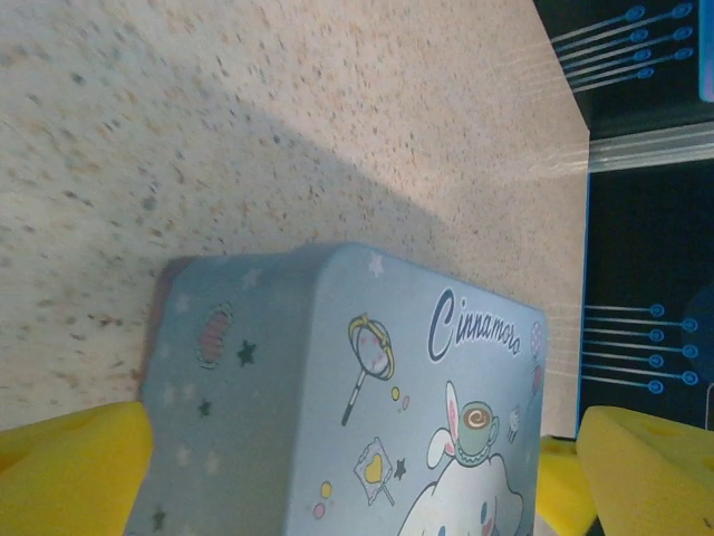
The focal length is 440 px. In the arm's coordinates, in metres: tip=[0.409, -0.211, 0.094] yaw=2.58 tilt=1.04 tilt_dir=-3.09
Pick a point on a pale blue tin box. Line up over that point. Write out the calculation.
Pale blue tin box: at (336, 390)
Going straight down, the gripper lands at: (337, 421)
Error right in the image ≈ -0.001 m
Error up in the image ≈ 0.007 m
Image right, in the arm's axes = (cos(yaw), sin(yaw)) = (cos(2.58), sin(2.58)) = (-0.846, 0.533)
Image up, in the arm's axes = (-sin(yaw), cos(yaw)) = (-0.533, -0.846)
Move = error right × image right + error up × image up = -0.001 × (-0.846, 0.533) + 0.007 × (-0.533, -0.846) = (-0.003, -0.006) m
Target = tip + move = (0.409, -0.211) + (-0.003, -0.006) = (0.406, -0.217) m
Distance to move = √((-0.003)² + (-0.006)²) = 0.007 m
Lined up before the move (within 0.02 m)? 0.007 < 0.02, so yes
